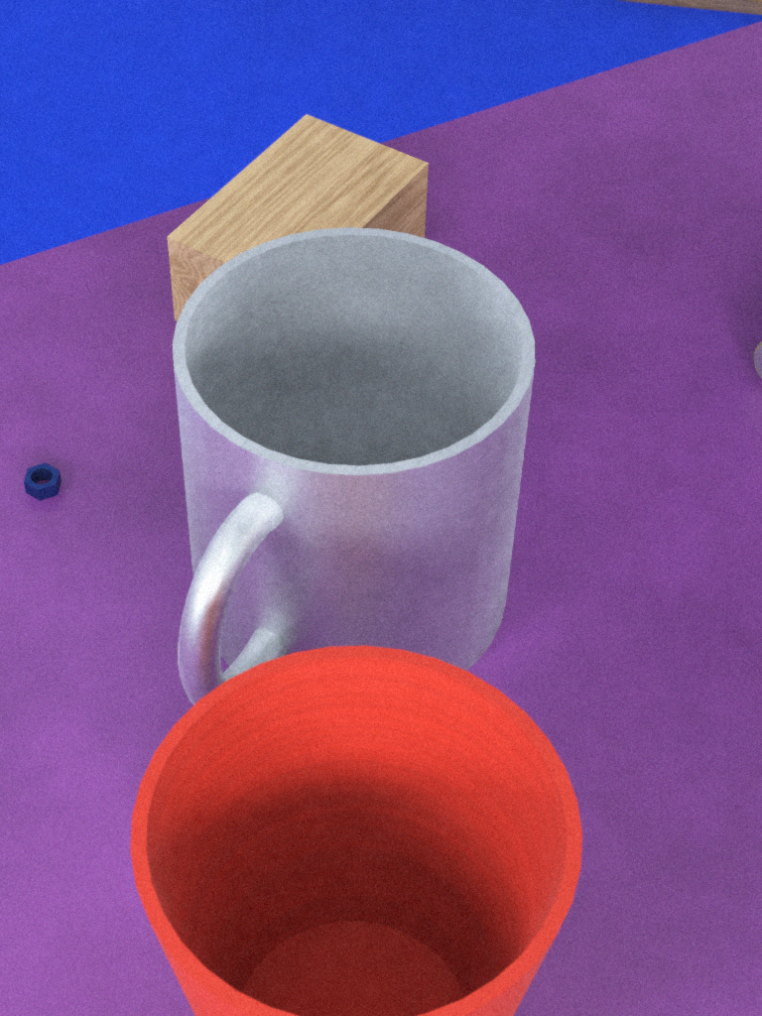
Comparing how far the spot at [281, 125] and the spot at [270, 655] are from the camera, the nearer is the spot at [270, 655].
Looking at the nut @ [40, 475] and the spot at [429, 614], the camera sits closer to the spot at [429, 614].
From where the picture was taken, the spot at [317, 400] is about 0.49 m away.
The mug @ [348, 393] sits 0.49 m from the camera.
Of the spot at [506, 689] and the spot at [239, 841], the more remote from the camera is the spot at [506, 689].
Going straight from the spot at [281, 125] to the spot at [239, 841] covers 1.50 m.
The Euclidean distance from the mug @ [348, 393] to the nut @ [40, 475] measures 0.10 m.
